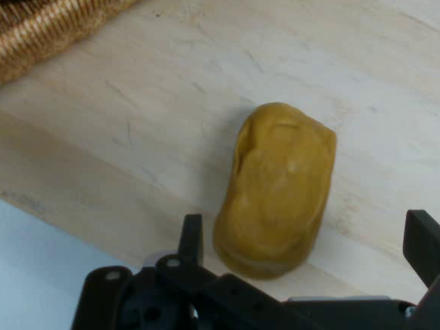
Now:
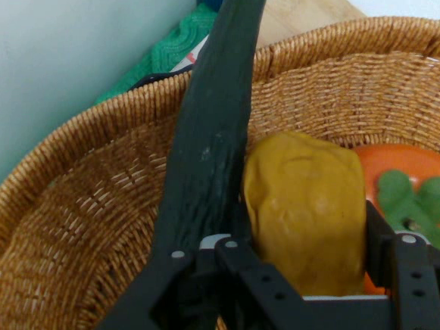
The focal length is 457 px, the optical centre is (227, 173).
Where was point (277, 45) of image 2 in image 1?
out of view
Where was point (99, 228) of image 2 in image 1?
out of view
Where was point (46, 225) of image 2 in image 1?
out of view
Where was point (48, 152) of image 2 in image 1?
out of view
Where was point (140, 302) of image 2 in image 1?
on the gripper
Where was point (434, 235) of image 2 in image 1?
out of view
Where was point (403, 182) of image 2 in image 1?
out of view
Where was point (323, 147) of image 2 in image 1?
moved
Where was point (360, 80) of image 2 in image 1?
out of view
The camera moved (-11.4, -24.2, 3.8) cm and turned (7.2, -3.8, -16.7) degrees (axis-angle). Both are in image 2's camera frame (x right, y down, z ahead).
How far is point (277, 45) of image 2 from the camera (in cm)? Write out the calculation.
Match in image 1: out of view, so can't triangulate
Estimated depth ≈ 23.7 cm
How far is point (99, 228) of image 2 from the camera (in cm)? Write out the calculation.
Match in image 1: out of view, so can't triangulate
Estimated depth ≈ 26.5 cm
